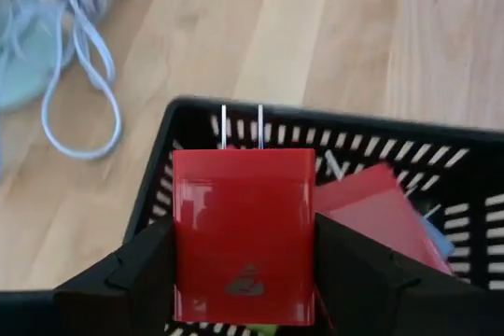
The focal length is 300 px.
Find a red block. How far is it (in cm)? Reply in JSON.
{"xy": [243, 189], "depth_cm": 9.1}
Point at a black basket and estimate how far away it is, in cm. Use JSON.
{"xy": [446, 160], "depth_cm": 13.2}
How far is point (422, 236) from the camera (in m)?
0.103
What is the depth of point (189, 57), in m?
0.233
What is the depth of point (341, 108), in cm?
19.4
